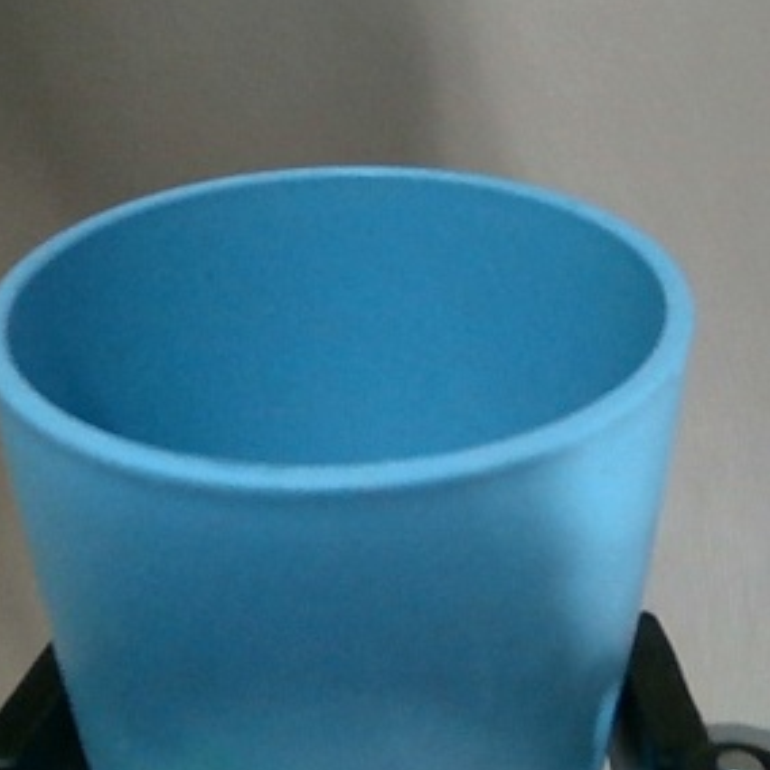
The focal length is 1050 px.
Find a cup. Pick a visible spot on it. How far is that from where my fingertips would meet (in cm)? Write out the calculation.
Where the fingertips would meet: pixel (363, 657), depth ≈ 16.4 cm
Cup: pixel (337, 418), depth ≈ 16.7 cm
Forward = object depth - fingertip depth = 16.7 - 16.4 = 0.3 cm
Right of the fingertips ≈ -0.4 cm
Down from the fingertips ≈ -3.7 cm
Straight-line distance = sqrt(forward^2 + right^2 + down^2) = sqrt(0.3^2 + (-0.4)^2 + (-3.7)^2) = 3.7 cm
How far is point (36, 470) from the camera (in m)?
0.105
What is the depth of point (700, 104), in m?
0.244
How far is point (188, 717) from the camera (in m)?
0.109
